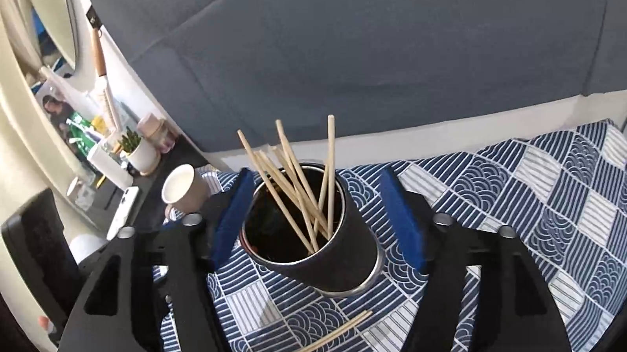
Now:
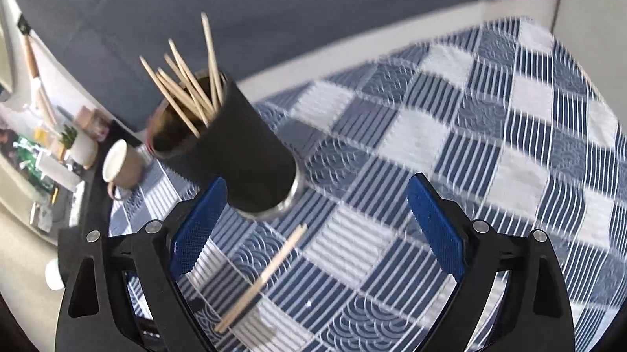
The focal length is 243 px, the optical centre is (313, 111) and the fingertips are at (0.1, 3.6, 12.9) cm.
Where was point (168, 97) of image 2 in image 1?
[265, 180]
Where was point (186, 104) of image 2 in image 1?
[286, 193]
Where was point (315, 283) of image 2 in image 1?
out of view
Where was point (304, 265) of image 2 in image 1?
[358, 343]
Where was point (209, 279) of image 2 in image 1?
[259, 330]
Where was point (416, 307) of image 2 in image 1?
out of view
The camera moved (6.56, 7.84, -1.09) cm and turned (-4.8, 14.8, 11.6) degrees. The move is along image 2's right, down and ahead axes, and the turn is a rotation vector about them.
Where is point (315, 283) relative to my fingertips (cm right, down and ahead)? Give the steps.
In image 1: out of view, so can't triangulate
Estimated depth ≈ 21.3 cm
Right of the camera ≈ 0.2 cm
Down from the camera ≈ 18.5 cm
Offset = (right, down, depth) − fingertips = (0.2, 18.5, 21.3) − (0.1, 3.6, 12.9) = (0.1, 14.9, 8.4) cm
Would the fingertips close on that exact spot? no
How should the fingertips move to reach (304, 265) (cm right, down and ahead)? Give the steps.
In image 1: (358, 343)
Lens distortion: too large to triangulate
Estimated depth ≈ 23.0 cm
Right of the camera ≈ -1.0 cm
Down from the camera ≈ 17.1 cm
Offset = (right, down, depth) − fingertips = (-1.0, 17.1, 23.0) − (0.1, 3.6, 12.9) = (-1.1, 13.5, 10.1) cm
Would the fingertips close on that exact spot? no
